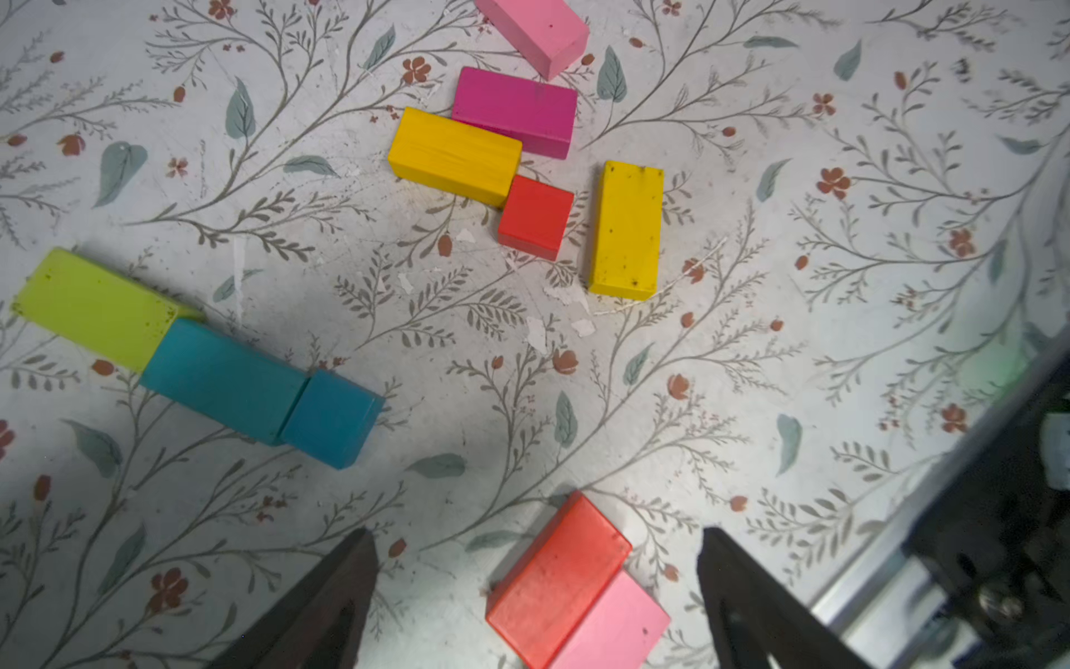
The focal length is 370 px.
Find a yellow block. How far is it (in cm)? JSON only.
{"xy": [451, 156], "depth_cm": 17.7}
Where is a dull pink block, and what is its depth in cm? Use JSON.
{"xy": [525, 110], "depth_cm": 18.5}
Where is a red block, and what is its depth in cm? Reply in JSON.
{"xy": [548, 593], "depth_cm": 15.3}
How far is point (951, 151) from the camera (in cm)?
21.7
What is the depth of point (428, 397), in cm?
17.2
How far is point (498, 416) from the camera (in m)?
0.174
